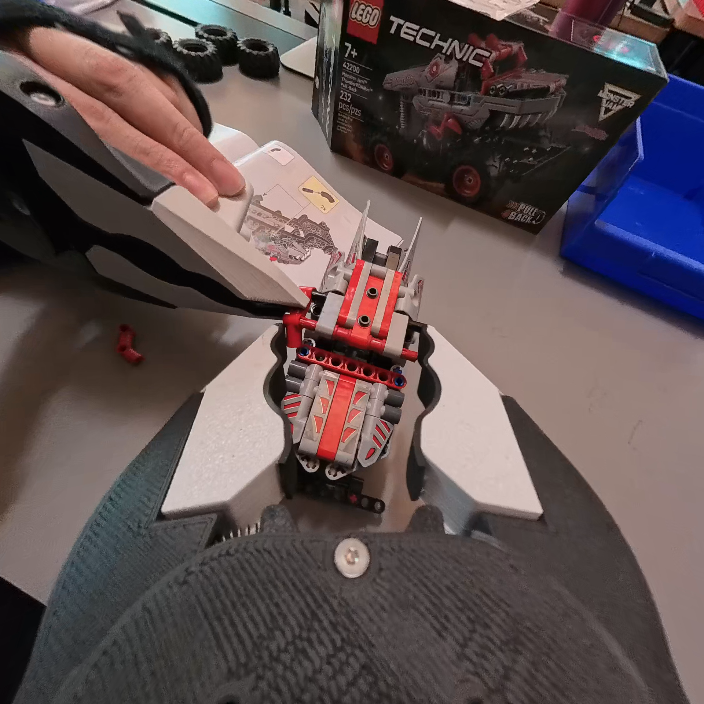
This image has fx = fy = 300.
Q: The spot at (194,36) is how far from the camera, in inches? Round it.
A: Roughly 17 in.
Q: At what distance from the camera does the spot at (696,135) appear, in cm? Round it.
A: Roughly 39 cm.
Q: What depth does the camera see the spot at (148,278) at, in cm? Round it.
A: Roughly 14 cm.
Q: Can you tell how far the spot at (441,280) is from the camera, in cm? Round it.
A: Roughly 28 cm.
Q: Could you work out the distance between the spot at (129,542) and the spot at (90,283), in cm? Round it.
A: Roughly 24 cm.
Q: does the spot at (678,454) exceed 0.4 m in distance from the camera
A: Nope.
